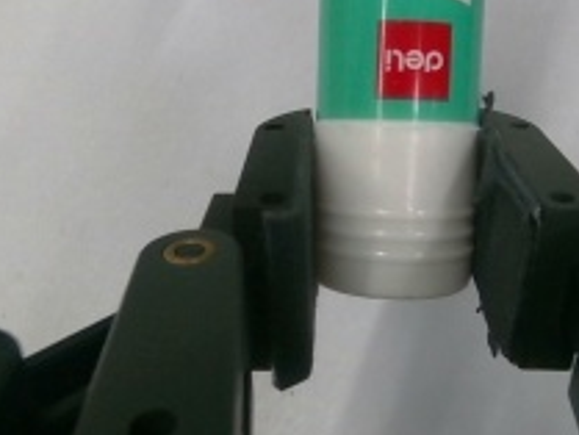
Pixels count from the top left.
From where this photo was taken, how far away is the spot at pixel [289, 314]? Tell me briefly. Along the camera's viewing axis, the spot at pixel [289, 314] is 0.083 metres out.
From where this photo was taken, how far away is the spot at pixel [81, 120]? Tell me briefly. Along the camera's viewing axis, the spot at pixel [81, 120] is 0.192 metres out.
From where this photo was taken, how far away is the spot at pixel [175, 81]? Tell me briefly. Along the camera's viewing axis, the spot at pixel [175, 81] is 0.188 metres out.
